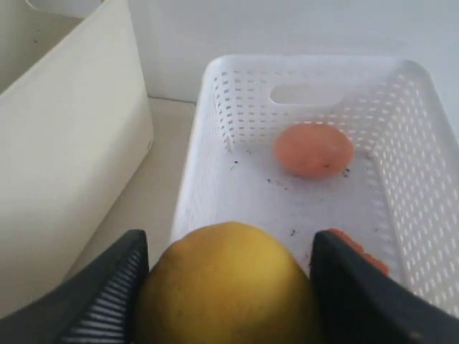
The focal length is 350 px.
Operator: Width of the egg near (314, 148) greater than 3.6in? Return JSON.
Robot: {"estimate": false}
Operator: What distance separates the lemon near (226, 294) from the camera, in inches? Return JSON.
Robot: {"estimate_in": 3.3}
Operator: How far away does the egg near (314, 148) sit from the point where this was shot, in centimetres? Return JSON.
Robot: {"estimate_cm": 26.6}
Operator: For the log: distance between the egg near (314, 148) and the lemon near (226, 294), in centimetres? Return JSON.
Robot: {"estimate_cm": 19.8}
